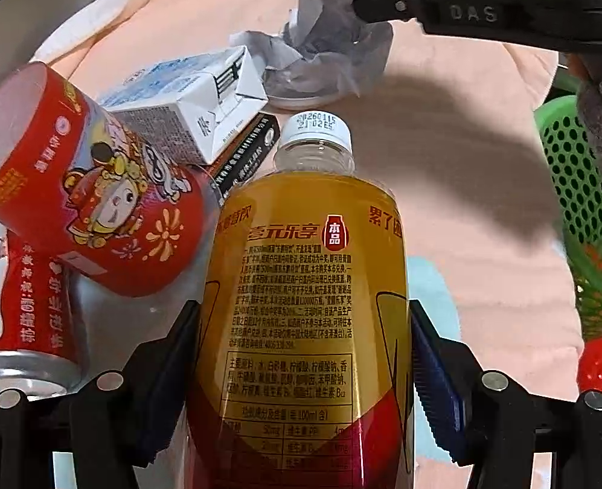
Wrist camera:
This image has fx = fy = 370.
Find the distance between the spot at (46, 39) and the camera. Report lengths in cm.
31.4 cm

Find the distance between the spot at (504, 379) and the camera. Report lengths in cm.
7.4 cm

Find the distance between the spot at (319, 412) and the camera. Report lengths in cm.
7.6 cm

